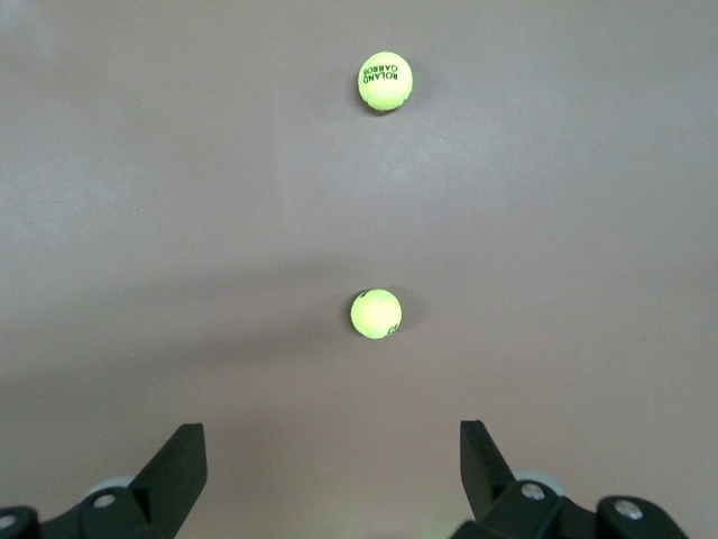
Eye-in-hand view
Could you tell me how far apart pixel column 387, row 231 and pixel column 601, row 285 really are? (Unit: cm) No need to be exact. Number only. 32
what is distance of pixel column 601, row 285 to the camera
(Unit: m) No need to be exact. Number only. 0.63
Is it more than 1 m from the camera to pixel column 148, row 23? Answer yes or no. no
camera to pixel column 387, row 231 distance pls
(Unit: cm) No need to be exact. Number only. 61
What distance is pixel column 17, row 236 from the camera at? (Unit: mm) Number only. 599
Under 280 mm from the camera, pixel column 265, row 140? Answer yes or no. no
